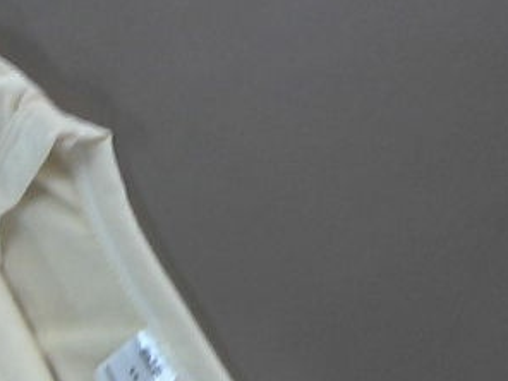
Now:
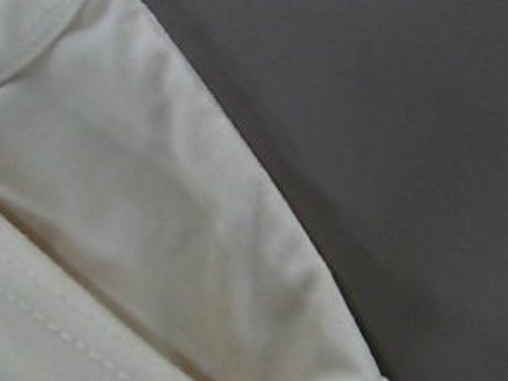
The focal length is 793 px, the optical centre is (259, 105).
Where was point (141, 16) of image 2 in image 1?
out of view
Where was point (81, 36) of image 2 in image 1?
out of view
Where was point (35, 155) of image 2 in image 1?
out of view
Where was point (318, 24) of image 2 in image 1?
out of view
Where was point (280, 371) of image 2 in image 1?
out of view
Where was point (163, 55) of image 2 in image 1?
out of view
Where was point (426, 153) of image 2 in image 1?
out of view
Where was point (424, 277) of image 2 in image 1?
out of view
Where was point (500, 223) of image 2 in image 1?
out of view
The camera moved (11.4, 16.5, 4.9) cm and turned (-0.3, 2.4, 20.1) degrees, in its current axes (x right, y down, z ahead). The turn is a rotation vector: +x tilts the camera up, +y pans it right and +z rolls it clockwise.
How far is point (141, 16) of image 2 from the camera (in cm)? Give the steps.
Same point in image 1: out of view, so can't triangulate
Depth ≈ 19.9 cm
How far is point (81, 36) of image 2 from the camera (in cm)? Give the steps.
Same point in image 1: out of view, so can't triangulate
Depth ≈ 20.2 cm
